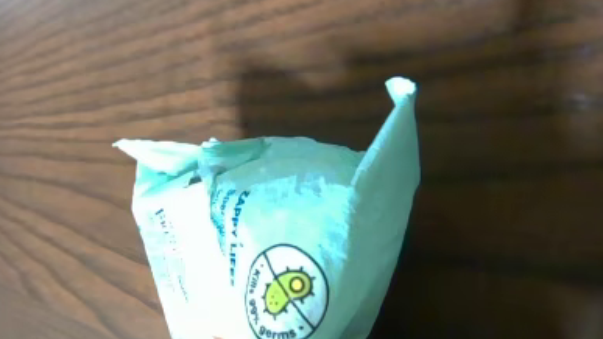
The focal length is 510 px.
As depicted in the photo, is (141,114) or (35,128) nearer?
(141,114)

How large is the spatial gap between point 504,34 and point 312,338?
0.06 metres

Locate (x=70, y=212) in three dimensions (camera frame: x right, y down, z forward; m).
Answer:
(-0.101, 0.019, 0.215)

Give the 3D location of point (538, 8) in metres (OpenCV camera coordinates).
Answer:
(0.039, -0.026, 0.085)

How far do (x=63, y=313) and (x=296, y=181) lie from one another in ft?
0.64

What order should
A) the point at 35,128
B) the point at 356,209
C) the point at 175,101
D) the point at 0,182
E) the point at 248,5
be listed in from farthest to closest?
the point at 0,182 → the point at 35,128 → the point at 175,101 → the point at 248,5 → the point at 356,209

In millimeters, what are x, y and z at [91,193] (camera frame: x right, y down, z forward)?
(-85, 10, 200)

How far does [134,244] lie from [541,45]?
144 millimetres

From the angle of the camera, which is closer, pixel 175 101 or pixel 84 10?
pixel 175 101

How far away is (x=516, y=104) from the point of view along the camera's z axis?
0.09m

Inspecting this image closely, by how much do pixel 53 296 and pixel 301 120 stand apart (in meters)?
0.18

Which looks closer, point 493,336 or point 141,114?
point 493,336

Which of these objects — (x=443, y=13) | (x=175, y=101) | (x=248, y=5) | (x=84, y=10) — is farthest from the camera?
(x=84, y=10)

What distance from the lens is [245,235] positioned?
0.08 m

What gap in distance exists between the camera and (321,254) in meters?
0.07

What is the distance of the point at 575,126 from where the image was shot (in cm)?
8.2

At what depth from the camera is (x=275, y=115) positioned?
128mm

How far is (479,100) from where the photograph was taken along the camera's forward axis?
0.303ft

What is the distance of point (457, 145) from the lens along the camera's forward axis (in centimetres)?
9.6

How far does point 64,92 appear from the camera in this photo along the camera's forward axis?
0.693 ft

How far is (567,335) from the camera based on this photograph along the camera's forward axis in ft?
0.27

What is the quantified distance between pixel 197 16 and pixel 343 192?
93mm

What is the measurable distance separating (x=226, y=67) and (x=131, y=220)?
73mm
